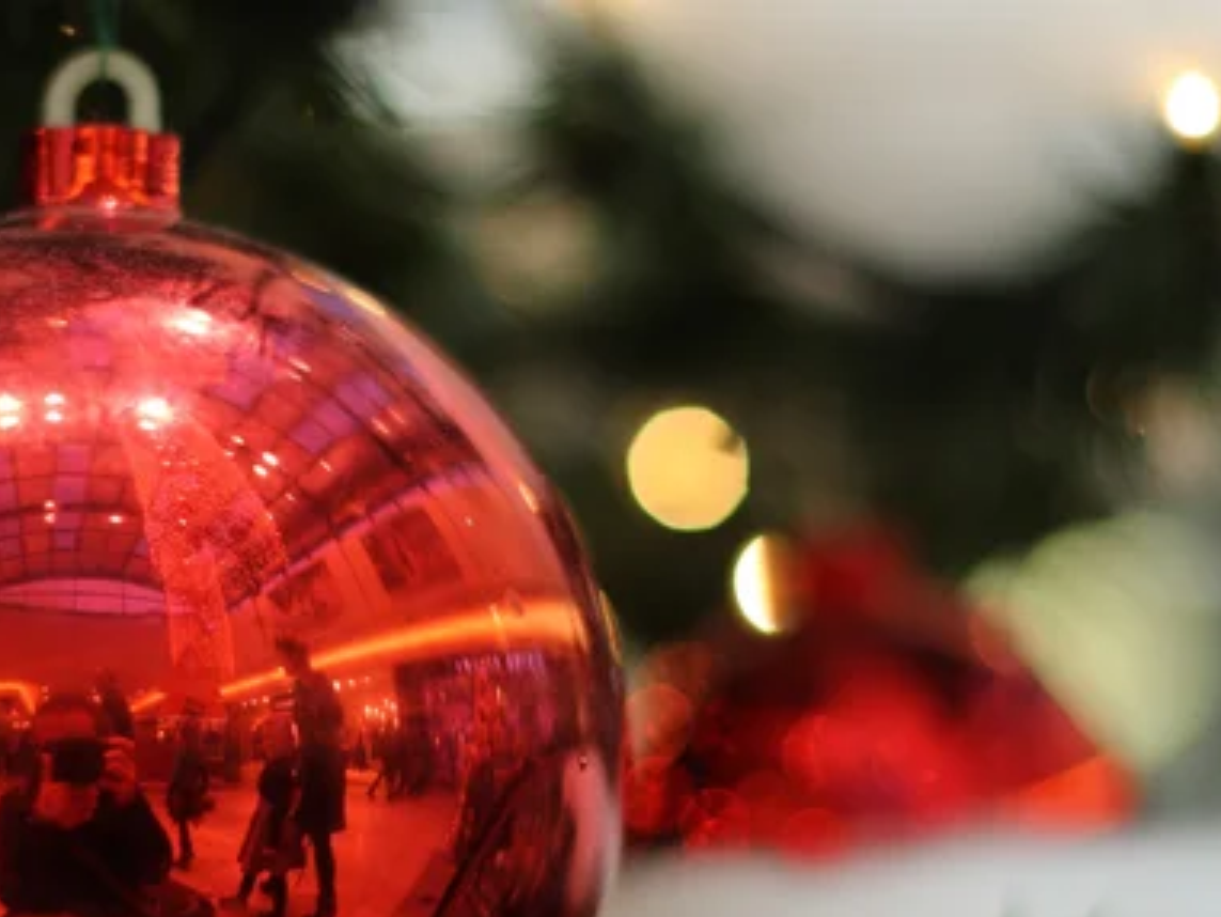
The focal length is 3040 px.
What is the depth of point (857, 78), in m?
0.581
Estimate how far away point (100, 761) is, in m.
0.375
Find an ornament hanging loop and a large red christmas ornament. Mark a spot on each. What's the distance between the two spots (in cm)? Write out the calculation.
Ornament hanging loop: at (104, 149), depth ≈ 44.3 cm
Large red christmas ornament: at (75, 719), depth ≈ 37.4 cm
Gap in the image plane ≈ 8.2 cm
Depth gap = 44.3 - 37.4 = 6.9 cm
Total distance = √(gap in the image plane² + depth gap²) = √(8.2² + 6.9²) = 10.7 cm
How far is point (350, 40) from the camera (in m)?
0.550
